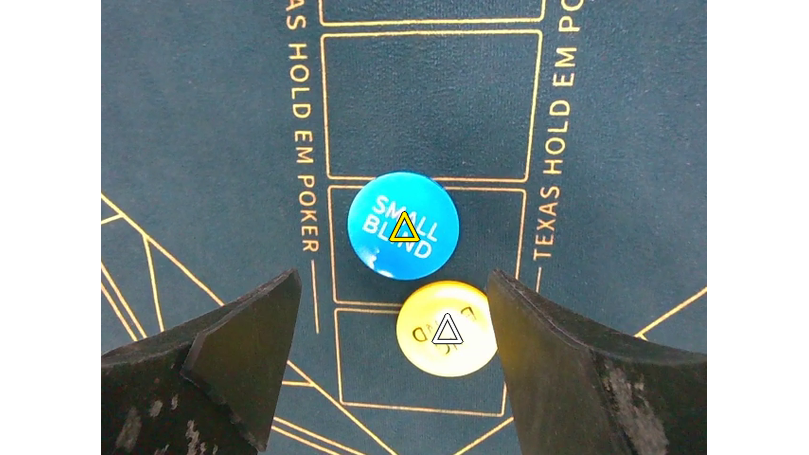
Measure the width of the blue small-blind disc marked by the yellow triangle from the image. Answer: 2.0 inches
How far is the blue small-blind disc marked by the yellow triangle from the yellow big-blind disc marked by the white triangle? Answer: 2.2 inches
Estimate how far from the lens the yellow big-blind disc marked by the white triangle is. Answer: 7.1 inches
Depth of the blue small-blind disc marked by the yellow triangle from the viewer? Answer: 6.6 inches
